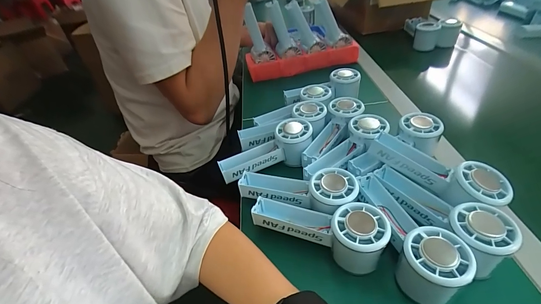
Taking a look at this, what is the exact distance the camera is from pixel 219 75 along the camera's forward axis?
0.494 m

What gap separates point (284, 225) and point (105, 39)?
47.0 centimetres

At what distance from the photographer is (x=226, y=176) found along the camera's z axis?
0.402 metres

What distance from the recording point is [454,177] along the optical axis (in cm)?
31.6

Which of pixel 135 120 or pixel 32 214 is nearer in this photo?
pixel 32 214

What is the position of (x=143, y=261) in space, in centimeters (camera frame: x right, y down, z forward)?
(-10.8, 9.3, 23.4)

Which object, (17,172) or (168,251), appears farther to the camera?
(168,251)

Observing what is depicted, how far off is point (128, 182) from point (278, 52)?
56.1 centimetres

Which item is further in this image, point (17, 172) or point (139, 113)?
point (139, 113)

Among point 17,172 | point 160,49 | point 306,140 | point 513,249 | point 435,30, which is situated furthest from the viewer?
point 435,30

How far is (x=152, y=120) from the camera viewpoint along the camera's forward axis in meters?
0.619

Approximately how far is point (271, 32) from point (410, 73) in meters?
0.447

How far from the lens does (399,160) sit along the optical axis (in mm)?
346

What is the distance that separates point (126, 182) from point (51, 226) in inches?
2.62

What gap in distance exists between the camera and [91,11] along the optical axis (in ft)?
1.511

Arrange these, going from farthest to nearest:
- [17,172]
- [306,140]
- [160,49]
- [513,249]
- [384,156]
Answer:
[160,49], [306,140], [384,156], [513,249], [17,172]

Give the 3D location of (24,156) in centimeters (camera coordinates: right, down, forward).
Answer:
(-14.7, 0.2, 16.3)

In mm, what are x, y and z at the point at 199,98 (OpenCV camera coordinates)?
(-129, -97, 496)

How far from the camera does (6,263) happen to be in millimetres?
141

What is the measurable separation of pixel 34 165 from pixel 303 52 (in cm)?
60.7

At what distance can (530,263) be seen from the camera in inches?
11.40

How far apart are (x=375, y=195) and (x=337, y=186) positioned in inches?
2.43

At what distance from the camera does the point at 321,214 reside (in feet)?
1.040
